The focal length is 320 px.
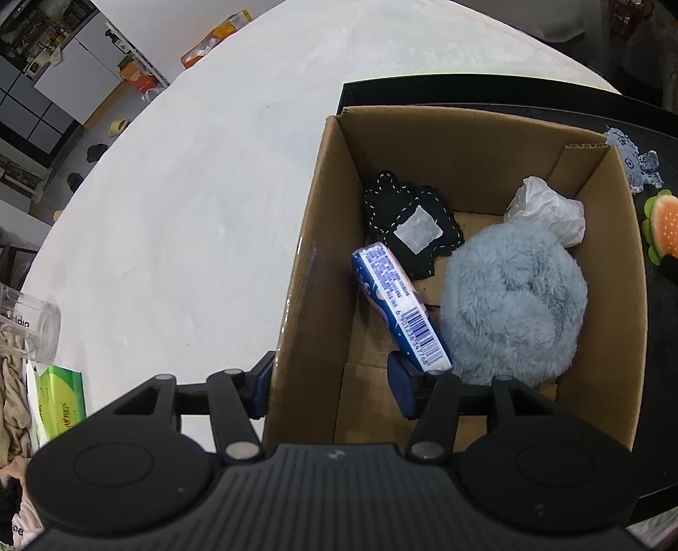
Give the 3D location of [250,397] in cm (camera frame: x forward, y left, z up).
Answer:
(9.6, 2.7, -3.8)

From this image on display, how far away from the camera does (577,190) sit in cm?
13.2

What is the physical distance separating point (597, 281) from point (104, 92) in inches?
109.86

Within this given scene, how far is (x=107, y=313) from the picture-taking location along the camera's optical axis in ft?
0.98

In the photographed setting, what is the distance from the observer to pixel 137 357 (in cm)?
26.2

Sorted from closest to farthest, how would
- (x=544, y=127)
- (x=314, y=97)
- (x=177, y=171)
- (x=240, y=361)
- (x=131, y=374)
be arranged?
(x=544, y=127), (x=240, y=361), (x=131, y=374), (x=314, y=97), (x=177, y=171)

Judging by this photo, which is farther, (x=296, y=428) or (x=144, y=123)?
(x=144, y=123)

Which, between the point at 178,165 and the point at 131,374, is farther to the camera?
the point at 178,165

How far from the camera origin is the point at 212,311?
24.7 cm

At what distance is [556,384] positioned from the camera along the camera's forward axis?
0.474 feet

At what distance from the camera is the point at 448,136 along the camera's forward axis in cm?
13.7

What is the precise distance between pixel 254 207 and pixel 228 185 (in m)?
0.05

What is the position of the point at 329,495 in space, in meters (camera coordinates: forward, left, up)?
(0.047, 0.001, -0.038)

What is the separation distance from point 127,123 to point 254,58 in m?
1.59

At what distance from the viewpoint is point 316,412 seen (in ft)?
0.49

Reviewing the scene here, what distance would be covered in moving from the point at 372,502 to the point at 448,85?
0.28 metres

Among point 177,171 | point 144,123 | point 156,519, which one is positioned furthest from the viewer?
point 144,123

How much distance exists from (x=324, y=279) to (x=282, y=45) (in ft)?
1.34

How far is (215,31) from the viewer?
2.967 ft

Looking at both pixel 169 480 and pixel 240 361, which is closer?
pixel 169 480

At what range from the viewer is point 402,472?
52mm

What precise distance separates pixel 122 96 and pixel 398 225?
8.091 ft

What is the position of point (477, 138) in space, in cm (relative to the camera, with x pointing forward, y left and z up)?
(13.1, -7.1, 7.1)
